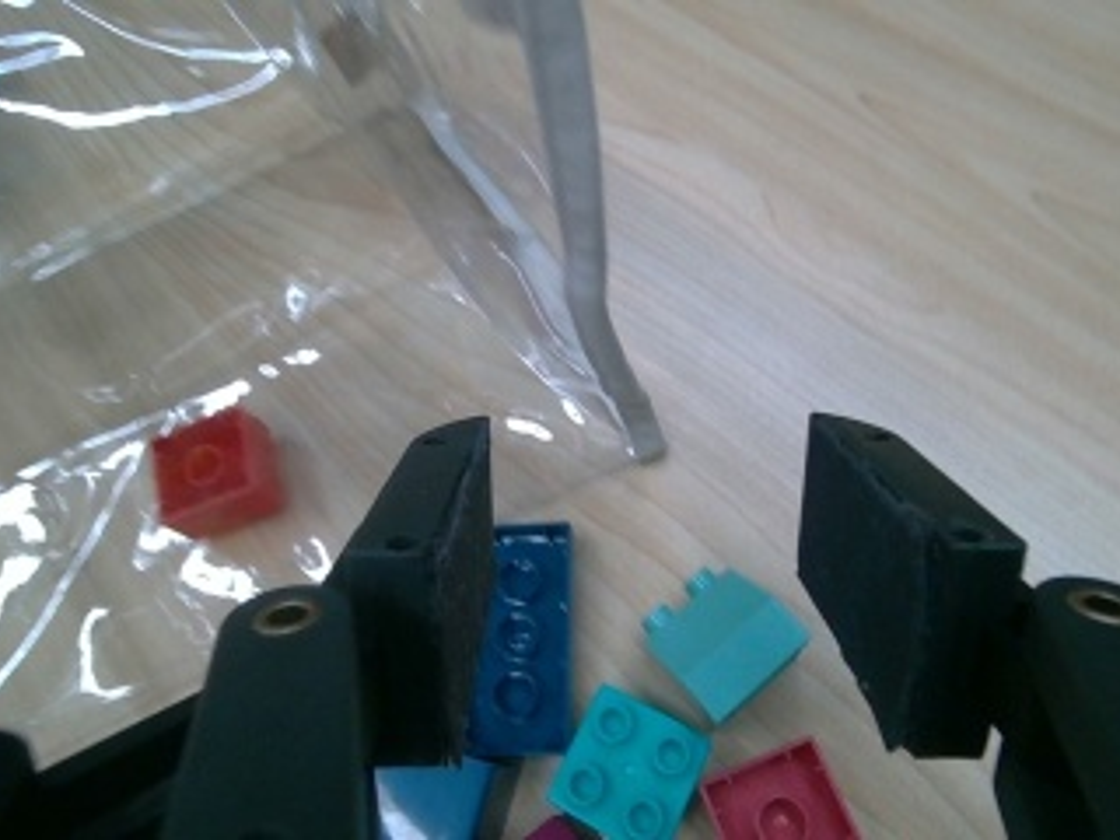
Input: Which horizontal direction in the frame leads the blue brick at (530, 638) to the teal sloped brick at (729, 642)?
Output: right
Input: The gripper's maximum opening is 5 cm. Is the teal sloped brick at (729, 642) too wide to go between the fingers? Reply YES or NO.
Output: NO
